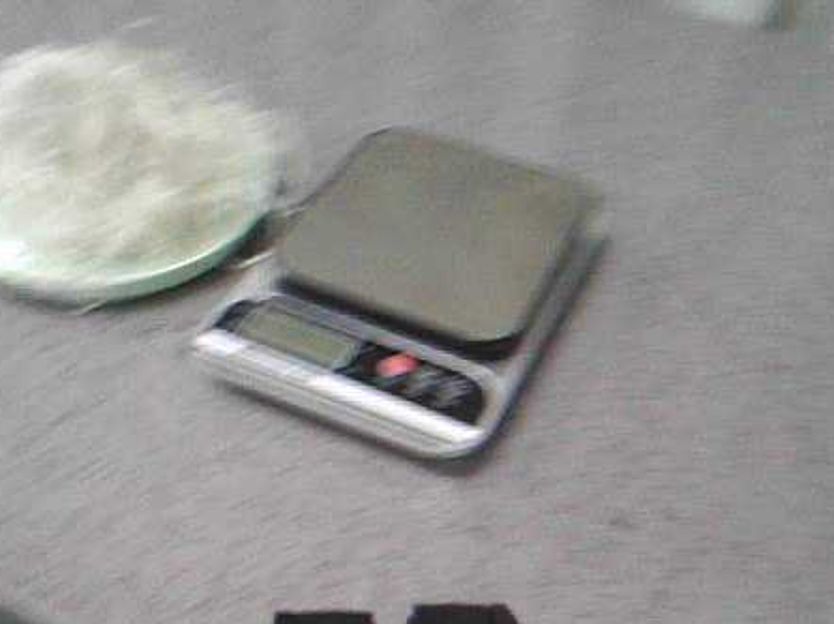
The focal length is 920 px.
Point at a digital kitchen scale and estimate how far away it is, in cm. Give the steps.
Position in the image: (403, 308)
Opposite edges: (299, 218), (536, 358)
Size in pixels = √((536 - 299)² + (358 - 218)²) = 275 px
Physical size ≈ 14.1 cm
Depth = focal length × physical size / size in pixels = 920 × 14.1 / 275 = 47.2 cm
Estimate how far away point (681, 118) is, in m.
0.622
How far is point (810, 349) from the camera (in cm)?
47.8
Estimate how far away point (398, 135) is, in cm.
52.6
